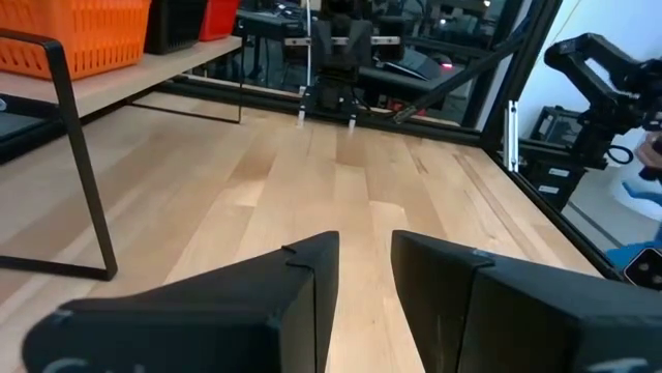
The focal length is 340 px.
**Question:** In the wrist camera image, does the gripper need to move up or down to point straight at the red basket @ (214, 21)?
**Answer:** up

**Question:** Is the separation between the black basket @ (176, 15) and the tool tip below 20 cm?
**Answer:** no

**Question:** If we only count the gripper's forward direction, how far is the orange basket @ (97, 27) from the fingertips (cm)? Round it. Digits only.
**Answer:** 18

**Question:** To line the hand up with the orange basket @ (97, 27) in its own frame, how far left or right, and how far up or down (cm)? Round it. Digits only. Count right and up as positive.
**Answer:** [-19, 9]

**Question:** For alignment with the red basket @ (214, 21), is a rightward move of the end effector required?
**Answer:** no

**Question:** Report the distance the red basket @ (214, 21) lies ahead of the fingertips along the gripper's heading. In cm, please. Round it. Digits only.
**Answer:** 40

